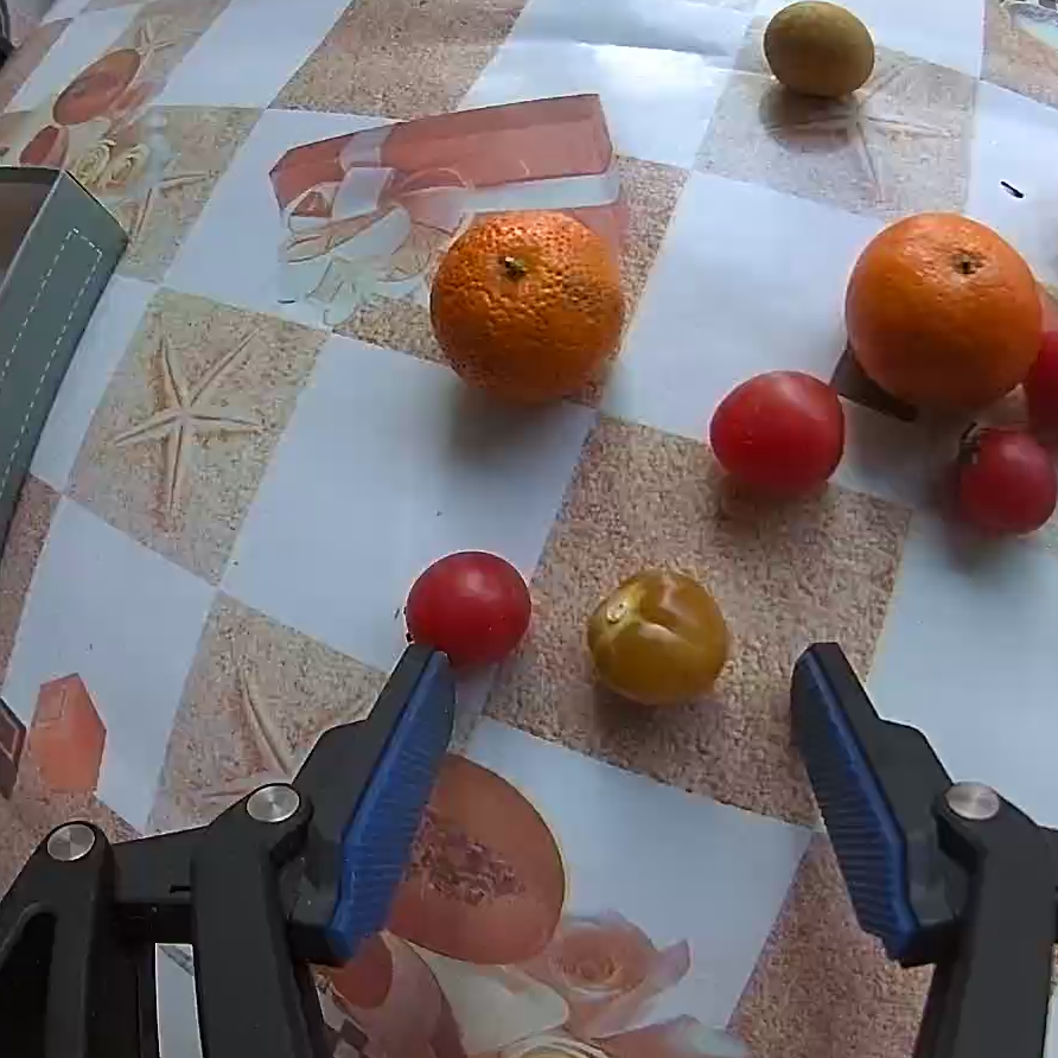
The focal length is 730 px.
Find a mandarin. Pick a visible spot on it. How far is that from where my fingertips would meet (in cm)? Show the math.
Where the fingertips would meet: at (625, 678), depth: about 12.9 cm
Mandarin: at (529, 300), depth: about 12.3 cm
Ahead = object depth - fingertip depth = 12.3 - 12.9 = -0.6 cm
Right of the fingertips: about -1.7 cm
Down from the fingertips: about -6.7 cm
Total distance = sqrt(ahead^2 + right^2 + down^2) = sqrt((-0.6)^2 + (-1.7)^2 + (-6.7)^2) = 6.9 cm
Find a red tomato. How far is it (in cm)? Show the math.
Pixel: (779, 424)
Opposite edges: (709, 432), (843, 432)
Apparent span = 843 - 709 = 134 px
Physical span: about 2.4 cm
Distance from the camera = focal length * physical span / apparent span = 730 * 2.4 / 134 = 13.1 cm
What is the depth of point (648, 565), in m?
0.14
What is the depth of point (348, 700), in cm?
13.4
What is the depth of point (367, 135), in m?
0.17
